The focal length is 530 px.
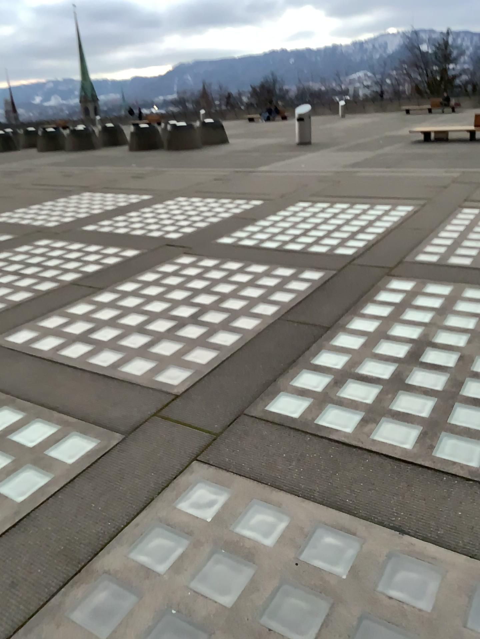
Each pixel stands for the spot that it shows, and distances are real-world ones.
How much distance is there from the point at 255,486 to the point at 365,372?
109 centimetres

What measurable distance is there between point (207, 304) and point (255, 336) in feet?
2.43

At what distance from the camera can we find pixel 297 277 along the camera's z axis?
4.50 metres

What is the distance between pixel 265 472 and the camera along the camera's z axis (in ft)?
7.28

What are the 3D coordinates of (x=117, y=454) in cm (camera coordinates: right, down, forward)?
(-55, 64, 240)

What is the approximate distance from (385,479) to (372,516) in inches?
8.3

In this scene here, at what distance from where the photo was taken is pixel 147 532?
197 cm

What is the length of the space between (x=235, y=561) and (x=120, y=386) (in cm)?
141

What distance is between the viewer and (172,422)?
2623 mm

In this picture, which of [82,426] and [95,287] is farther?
[95,287]

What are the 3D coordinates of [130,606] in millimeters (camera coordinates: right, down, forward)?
(-343, 927, 1679)

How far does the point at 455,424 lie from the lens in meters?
2.42

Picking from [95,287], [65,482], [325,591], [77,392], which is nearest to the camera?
[325,591]

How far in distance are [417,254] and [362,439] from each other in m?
2.82

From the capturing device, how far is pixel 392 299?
12.7 feet

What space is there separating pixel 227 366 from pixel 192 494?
1.08m

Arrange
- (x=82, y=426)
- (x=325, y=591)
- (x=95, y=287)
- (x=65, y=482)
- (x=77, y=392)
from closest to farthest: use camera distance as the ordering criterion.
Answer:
(x=325, y=591) < (x=65, y=482) < (x=82, y=426) < (x=77, y=392) < (x=95, y=287)

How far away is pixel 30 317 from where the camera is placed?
4.08m

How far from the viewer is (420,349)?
3131 mm

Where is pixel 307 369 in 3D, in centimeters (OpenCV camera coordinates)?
(39, 32, 303)

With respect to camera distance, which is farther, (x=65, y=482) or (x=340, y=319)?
(x=340, y=319)

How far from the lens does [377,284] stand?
4172mm

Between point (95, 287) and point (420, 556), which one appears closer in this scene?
point (420, 556)
